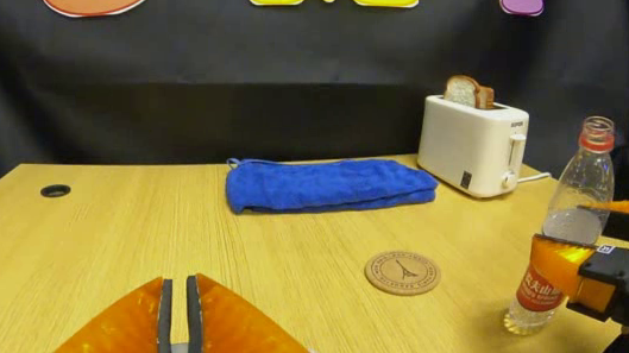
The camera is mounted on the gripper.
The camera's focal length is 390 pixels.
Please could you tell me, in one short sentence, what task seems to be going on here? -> A gripper on the right seems to be grasping a clear bottle, perhaps to move it.
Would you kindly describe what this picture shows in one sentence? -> A light wooden table holds a folded blue towel, a white toaster with bread in it, a round coaster and a clear bottle with a red label, with orange gripper fingers at the bottom left and another orange gripper by the bottle.
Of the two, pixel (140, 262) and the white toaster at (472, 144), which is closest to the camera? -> Pixel (140, 262)
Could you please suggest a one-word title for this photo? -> Robotics
